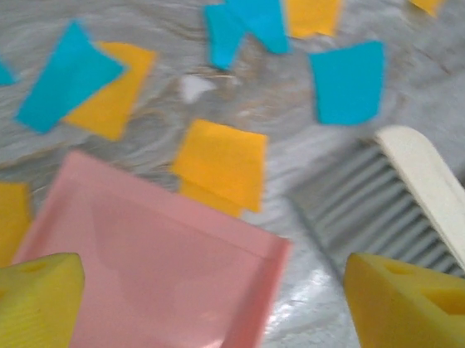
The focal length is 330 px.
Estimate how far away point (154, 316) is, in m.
0.19
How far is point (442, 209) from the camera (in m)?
0.21
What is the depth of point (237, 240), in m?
0.21
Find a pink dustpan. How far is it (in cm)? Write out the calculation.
Location: (182, 275)
Opposite edges: (30, 230), (262, 329)
Span in pixels = sqrt((262 - 30)^2 + (329 - 230)^2) = 252 px
Actual span ≈ 14.1 cm
Depth = focal length * actual span / span in pixels = 330 * 14.1 / 252 = 18.5 cm
